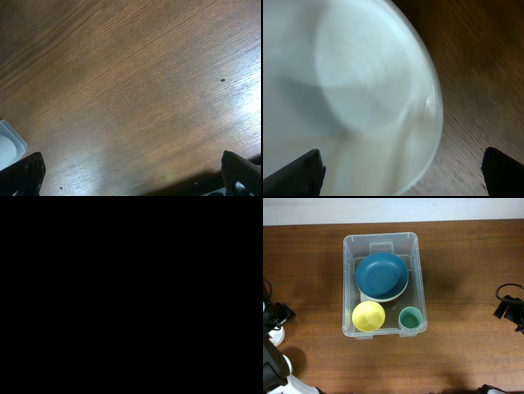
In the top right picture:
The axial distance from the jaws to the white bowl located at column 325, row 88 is 2 inches.
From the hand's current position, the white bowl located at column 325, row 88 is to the left.
